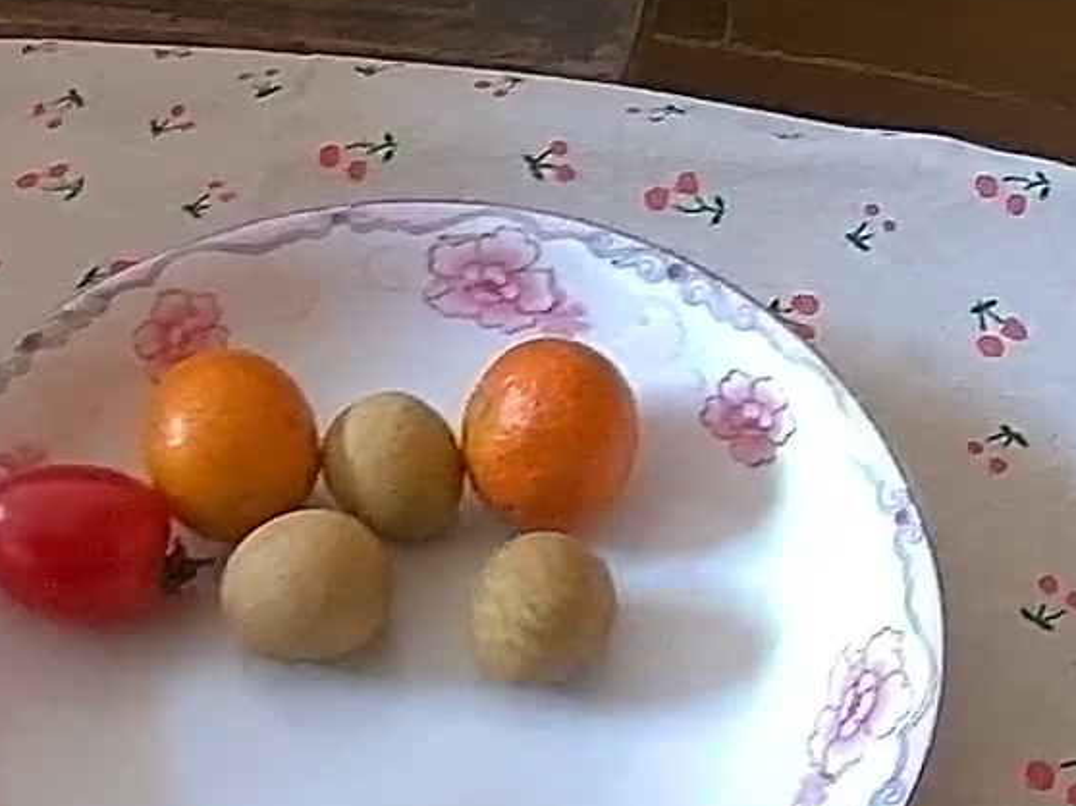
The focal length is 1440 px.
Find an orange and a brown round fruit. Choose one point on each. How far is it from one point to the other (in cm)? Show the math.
Orange: pixel (554, 405), depth ≈ 25.3 cm
Brown round fruit: pixel (392, 465), depth ≈ 25.6 cm
Gap across the image ≈ 3.1 cm
Depth gap = 25.6 − 25.3 = 0.3 cm
Straight-line distance = √(gap across the image² + depth gap²) = √(3.1² + 0.3²) = 3.1 cm
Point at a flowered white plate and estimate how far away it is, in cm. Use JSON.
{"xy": [124, 787], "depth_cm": 24.0}
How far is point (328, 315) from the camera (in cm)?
29.1
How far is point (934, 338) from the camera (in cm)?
31.0
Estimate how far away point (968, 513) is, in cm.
28.0
